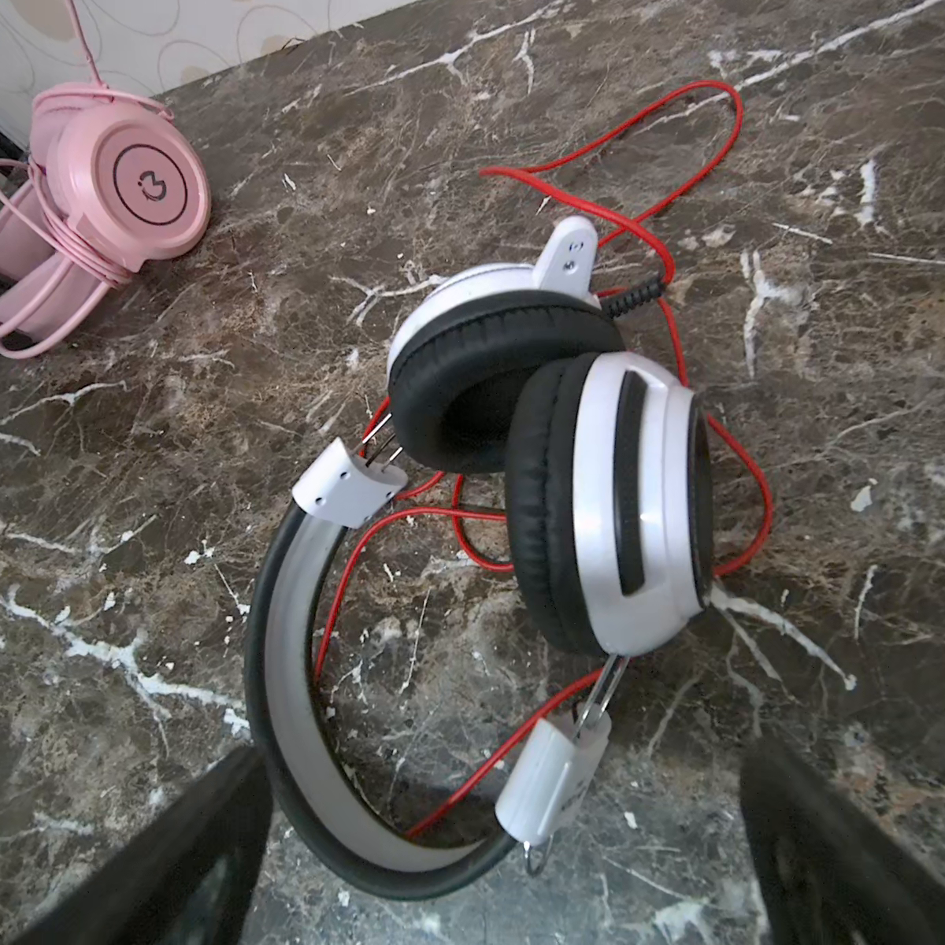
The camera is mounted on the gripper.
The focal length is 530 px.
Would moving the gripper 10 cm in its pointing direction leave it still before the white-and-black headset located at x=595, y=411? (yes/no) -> no
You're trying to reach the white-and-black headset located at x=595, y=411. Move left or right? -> right
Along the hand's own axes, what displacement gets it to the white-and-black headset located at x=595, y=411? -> right 2.7 cm, up 3.2 cm and forward 8.2 cm
